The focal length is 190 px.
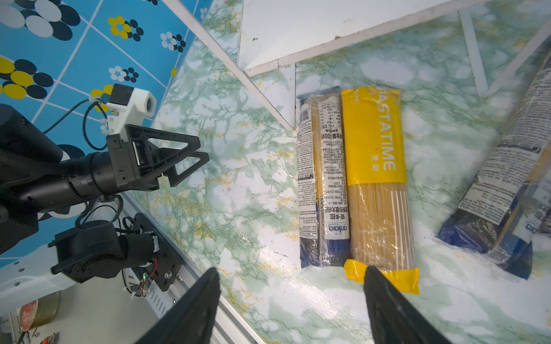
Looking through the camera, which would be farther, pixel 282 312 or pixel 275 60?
pixel 282 312

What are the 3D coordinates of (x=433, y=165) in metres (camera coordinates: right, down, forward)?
(0.197, -0.002, 0.268)

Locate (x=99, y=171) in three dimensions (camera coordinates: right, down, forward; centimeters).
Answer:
(-24.6, 0.5, 24.6)

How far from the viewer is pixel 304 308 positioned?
0.962ft

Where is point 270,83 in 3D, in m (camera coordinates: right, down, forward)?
(-0.044, -0.170, 0.417)

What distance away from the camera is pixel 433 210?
0.845 ft

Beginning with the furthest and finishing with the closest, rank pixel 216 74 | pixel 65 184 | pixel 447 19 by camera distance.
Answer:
pixel 216 74, pixel 447 19, pixel 65 184

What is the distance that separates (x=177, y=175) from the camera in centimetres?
34.3

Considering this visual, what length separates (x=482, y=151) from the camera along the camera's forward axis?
0.250m

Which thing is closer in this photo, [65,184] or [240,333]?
[65,184]

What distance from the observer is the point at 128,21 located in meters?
0.502

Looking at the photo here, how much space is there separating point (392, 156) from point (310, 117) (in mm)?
137

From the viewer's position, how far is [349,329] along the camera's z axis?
0.265 metres

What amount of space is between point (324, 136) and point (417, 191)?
0.491 feet

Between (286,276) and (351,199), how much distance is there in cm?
16.0

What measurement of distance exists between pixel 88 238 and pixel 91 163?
0.531 ft

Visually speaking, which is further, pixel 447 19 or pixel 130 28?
pixel 130 28

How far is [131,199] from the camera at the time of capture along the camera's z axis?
1.717 ft

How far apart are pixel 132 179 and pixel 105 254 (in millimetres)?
208

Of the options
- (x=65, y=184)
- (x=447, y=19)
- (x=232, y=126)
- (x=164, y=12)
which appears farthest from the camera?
(x=164, y=12)

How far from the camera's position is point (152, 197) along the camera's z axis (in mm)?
489

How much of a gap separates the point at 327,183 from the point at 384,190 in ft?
0.251

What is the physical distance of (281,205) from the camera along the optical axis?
1.135ft
